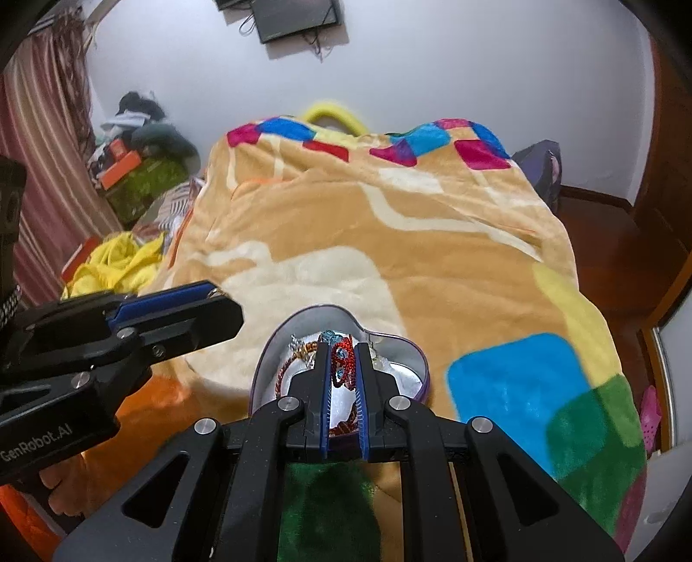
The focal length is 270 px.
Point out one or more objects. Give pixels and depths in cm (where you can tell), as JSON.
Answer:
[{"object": "red beaded bracelet", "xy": [344, 368]}, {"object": "reddish-brown cord", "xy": [280, 378]}, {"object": "tin", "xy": [268, 359], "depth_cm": 15.9}]

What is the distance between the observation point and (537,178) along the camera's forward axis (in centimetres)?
89.4

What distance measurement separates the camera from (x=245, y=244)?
0.28 meters

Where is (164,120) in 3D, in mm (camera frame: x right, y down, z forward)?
(-1125, -1075, 1218)

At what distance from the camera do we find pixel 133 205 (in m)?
1.25

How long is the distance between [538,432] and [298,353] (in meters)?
0.16

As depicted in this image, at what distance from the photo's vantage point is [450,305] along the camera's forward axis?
185 millimetres

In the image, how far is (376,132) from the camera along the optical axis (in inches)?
47.84

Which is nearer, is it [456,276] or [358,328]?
[358,328]

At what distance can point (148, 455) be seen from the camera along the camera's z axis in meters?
0.12

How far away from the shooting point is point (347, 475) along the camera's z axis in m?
0.12

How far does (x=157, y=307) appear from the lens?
0.10 meters

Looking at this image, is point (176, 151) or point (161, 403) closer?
point (161, 403)

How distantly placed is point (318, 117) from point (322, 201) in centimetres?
118.2

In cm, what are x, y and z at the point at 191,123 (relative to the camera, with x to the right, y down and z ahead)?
(-91.9, -102.4, 127.5)

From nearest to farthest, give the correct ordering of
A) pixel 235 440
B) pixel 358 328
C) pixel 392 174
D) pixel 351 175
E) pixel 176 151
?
pixel 235 440, pixel 358 328, pixel 351 175, pixel 392 174, pixel 176 151

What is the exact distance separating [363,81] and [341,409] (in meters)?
1.38

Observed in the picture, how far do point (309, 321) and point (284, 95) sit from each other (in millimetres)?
1412
